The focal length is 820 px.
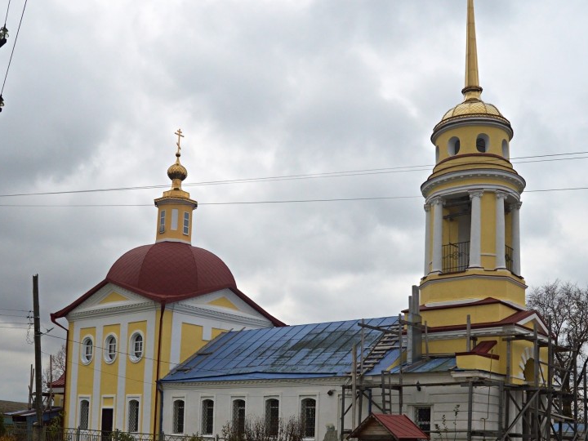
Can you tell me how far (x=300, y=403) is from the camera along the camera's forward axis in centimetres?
2769

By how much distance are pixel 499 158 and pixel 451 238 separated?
333 cm

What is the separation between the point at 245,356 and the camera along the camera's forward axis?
106 ft

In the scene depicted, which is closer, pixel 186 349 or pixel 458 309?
pixel 458 309

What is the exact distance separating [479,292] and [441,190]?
3663 mm

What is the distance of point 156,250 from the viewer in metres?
36.8

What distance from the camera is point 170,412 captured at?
32.6 m

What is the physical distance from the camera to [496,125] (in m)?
27.1

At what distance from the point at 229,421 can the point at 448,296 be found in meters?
9.36

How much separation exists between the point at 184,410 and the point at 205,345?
3757 millimetres

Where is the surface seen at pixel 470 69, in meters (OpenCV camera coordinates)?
(6.20, -5.28, 28.85)

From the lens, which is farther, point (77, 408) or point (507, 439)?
point (77, 408)

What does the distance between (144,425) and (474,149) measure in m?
17.1

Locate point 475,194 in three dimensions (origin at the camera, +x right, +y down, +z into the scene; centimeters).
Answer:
(576, -81, 2612)

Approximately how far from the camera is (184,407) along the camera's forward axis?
32.0 m

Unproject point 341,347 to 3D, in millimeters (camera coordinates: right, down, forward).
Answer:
(1692, 4502, 29224)

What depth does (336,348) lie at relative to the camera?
29347mm

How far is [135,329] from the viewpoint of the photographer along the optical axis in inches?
1392

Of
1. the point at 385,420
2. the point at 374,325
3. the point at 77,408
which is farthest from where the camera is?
the point at 77,408

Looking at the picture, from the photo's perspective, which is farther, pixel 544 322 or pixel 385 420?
pixel 544 322

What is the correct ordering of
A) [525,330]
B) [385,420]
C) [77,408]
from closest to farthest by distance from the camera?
[385,420] < [525,330] < [77,408]

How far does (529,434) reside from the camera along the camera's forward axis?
24772mm

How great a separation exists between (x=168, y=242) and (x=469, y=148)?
1654cm
